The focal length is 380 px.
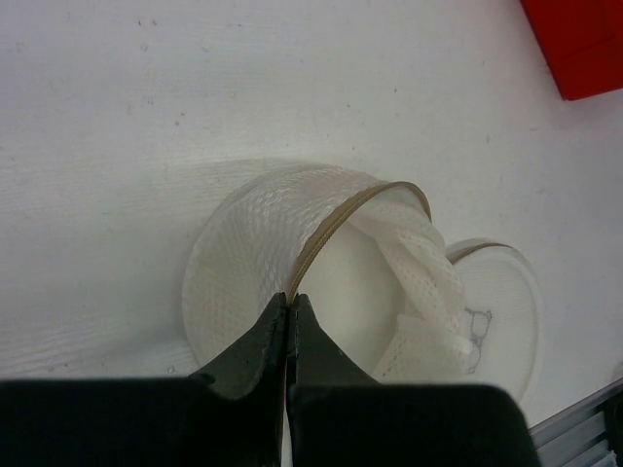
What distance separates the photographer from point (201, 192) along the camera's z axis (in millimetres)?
226

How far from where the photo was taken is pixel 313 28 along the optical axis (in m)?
0.259

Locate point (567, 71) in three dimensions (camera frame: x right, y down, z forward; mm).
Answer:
(233, -154, 350)

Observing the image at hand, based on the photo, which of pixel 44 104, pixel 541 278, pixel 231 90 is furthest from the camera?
pixel 541 278

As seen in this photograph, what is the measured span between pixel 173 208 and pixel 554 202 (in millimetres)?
345

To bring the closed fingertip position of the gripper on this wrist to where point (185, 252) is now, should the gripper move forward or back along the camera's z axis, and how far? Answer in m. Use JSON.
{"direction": "forward", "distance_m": 0.074}

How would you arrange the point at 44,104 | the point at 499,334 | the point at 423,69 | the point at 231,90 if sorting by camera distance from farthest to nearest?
1. the point at 499,334
2. the point at 423,69
3. the point at 231,90
4. the point at 44,104

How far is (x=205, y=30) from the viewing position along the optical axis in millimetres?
229

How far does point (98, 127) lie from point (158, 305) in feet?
0.339

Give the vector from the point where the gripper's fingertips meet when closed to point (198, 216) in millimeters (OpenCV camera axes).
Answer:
(-63, -36, 77)

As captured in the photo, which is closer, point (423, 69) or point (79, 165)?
point (79, 165)

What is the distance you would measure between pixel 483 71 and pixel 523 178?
0.336ft

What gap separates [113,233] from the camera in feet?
0.677

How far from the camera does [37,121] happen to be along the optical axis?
193 millimetres

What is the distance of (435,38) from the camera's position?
0.998ft

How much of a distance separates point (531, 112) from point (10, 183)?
0.401 m

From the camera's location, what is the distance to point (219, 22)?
23.2 centimetres

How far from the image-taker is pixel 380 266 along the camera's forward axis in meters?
0.268

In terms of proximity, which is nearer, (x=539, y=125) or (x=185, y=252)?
(x=185, y=252)

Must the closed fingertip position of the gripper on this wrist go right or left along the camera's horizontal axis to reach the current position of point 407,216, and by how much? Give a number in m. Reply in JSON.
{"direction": "right", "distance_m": 0.061}

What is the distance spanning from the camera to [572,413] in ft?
1.221

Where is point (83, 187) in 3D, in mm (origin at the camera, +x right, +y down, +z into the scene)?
(-125, -26, 201)

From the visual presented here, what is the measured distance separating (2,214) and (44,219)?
0.057 ft

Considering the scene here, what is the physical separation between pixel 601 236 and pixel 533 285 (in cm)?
11.7

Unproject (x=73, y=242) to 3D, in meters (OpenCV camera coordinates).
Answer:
(-0.129, 0.003, 0.198)

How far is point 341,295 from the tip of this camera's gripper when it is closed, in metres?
0.119

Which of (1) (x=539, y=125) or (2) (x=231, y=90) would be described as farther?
(1) (x=539, y=125)
